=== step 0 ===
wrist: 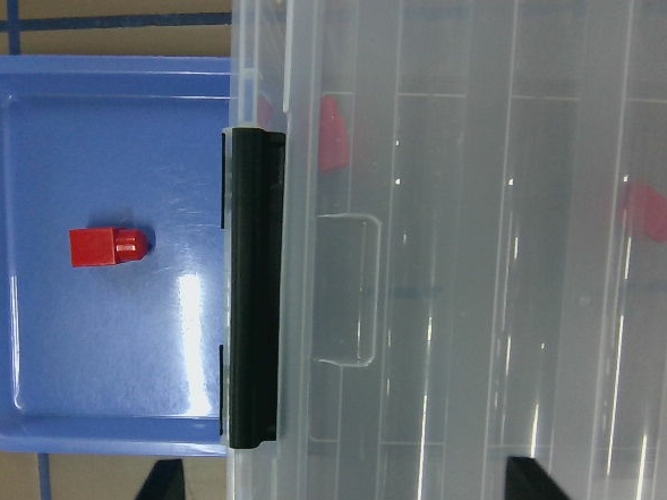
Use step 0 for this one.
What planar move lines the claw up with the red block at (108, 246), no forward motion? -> left 177 millimetres, up 51 millimetres
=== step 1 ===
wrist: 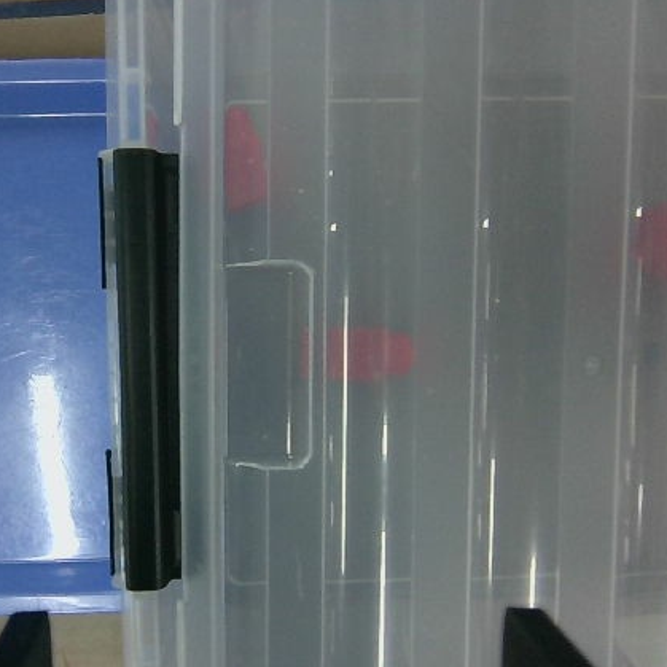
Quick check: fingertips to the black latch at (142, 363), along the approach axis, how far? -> approximately 141 millimetres
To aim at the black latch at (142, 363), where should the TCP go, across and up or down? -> left 45 millimetres, up 38 millimetres
